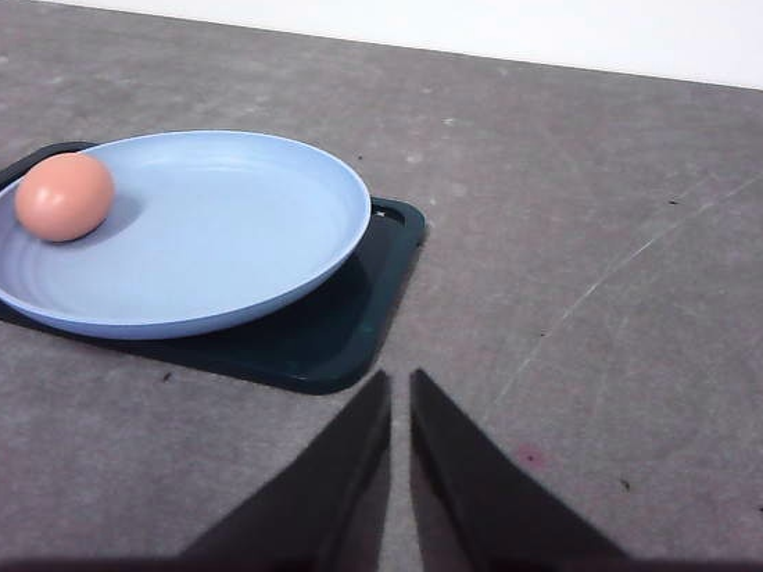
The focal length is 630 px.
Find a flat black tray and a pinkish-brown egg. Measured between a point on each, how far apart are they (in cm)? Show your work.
Flat black tray: pixel (316, 336), depth ≈ 29.7 cm
Pinkish-brown egg: pixel (65, 195), depth ≈ 32.5 cm
Gap in the image plane ≈ 14.9 cm
Depth gap = 32.5 - 29.7 = 2.8 cm
Straight-line distance = √(gap in the image plane² + depth gap²) = √(14.9² + 2.8²) = 15.2 cm
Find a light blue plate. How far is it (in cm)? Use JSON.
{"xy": [219, 239], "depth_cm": 35.3}
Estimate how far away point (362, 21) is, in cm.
71.7
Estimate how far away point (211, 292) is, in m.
0.316
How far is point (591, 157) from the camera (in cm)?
49.9
